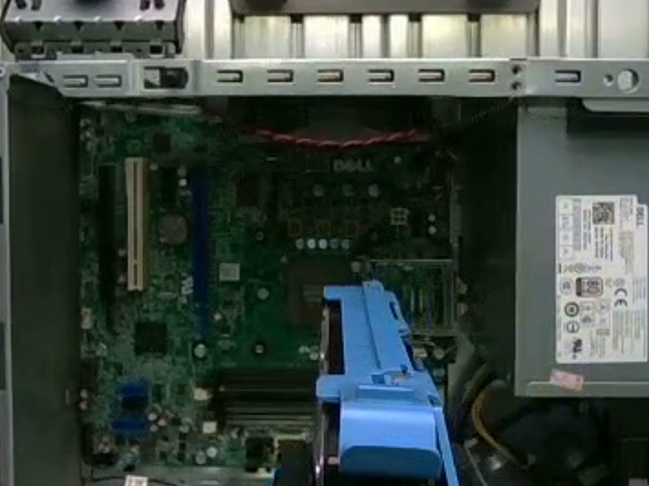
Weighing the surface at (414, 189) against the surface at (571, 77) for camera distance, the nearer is the surface at (571, 77).
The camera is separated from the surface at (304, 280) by 47.6 cm.
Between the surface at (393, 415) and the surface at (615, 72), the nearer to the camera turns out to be the surface at (393, 415).
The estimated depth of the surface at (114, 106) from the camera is 45.6 cm.
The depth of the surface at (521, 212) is 33.1 cm.
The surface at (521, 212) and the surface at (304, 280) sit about 18.2 cm from each other.
